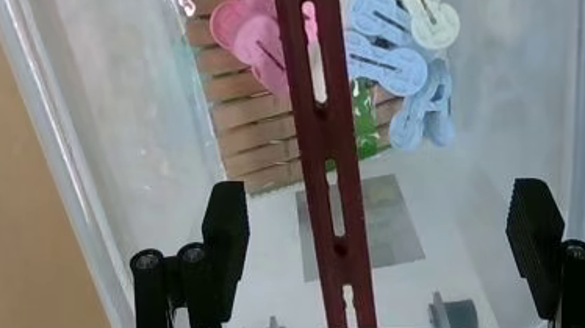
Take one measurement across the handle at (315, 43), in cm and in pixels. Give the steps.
Actual span ≈ 1.7 cm
Endpoints: (284, 48), (343, 39)
Apparent span = √((343 - 284)² + (48 - 39)²) = 60 px
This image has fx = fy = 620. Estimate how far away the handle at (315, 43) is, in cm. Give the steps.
Depth = focal length · actual span / apparent span = 620 · 1.7 / 60 = 17.6 cm
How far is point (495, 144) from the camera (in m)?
0.37
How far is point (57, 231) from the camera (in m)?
0.45
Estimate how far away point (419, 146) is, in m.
0.37
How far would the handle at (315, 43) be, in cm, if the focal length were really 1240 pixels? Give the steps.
Depth = focal length · actual span / apparent span = 1240 · 1.7 / 60 = 35.1 cm
